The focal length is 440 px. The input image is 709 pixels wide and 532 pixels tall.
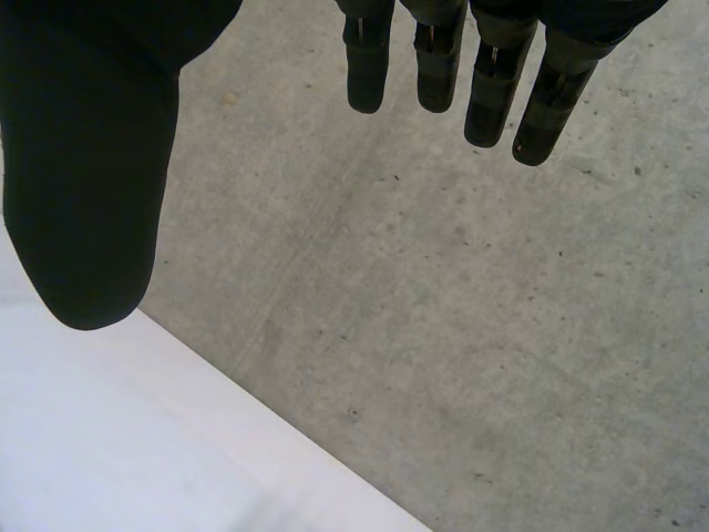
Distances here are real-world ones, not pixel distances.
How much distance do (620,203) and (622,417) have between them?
0.295m

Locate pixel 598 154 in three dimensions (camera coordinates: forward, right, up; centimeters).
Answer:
(61.4, 35.2, 15.3)

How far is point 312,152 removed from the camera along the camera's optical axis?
720 mm

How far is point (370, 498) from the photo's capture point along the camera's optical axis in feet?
2.082

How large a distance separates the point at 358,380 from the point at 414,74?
0.489 m

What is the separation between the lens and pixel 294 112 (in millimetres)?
730

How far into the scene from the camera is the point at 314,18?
728 millimetres

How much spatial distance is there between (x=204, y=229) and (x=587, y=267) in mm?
612

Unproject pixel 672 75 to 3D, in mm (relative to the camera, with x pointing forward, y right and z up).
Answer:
(596, 445, 257)

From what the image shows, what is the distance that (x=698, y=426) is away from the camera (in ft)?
1.874

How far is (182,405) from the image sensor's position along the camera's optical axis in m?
0.603

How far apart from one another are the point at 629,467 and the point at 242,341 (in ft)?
1.971

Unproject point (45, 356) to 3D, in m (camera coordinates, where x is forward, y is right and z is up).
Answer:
(0.554, -0.391, -0.120)

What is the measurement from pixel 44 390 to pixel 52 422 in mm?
55

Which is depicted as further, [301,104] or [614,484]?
[301,104]

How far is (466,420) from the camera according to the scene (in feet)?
2.110

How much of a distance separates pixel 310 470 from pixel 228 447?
125 mm

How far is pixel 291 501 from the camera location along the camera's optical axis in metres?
0.533

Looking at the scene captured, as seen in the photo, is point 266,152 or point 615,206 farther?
point 266,152

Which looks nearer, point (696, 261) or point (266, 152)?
point (696, 261)

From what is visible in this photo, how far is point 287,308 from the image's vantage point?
71.9 cm
